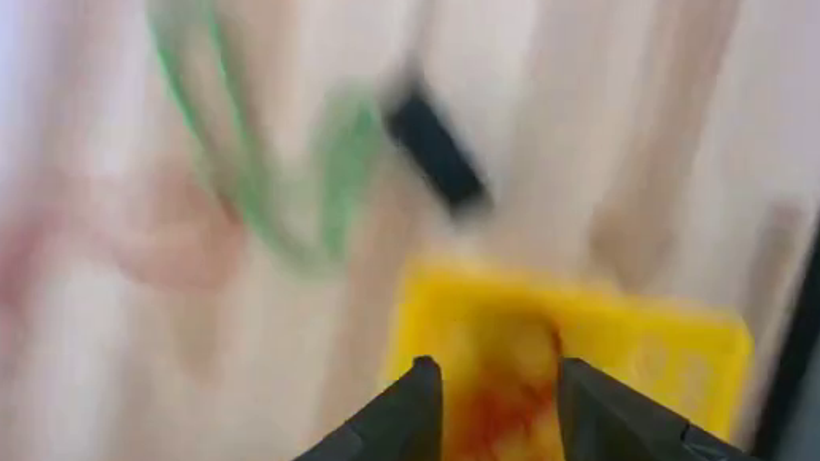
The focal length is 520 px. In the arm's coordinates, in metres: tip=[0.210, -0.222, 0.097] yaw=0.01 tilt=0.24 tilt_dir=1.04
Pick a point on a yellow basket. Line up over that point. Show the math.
Yellow basket: pixel (493, 323)
Where the gripper would land: (449, 301)
Error right in the image ≈ 0.018 m
Error up in the image ≈ -0.009 m
Image right, in the arm's axes = (cos(yaw), sin(yaw)) = (cos(0.01), sin(0.01)) = (1.000, 0.010)
Image up, in the arm's axes = (-sin(yaw), cos(yaw)) = (-0.010, 1.000)
Move = error right × image right + error up × image up = 0.018 × (1.000, 0.010) + (-0.009) × (-0.010, 1.000) = (0.018, -0.009) m
New position = tip + move = (0.210, -0.222) + (0.018, -0.009) = (0.228, -0.231) m
Length of the move = √(0.018² + (-0.009)²) = 0.02012 m
Lined up before moving (within 0.02 m)? 0.02012 ≥ 0.02, so no
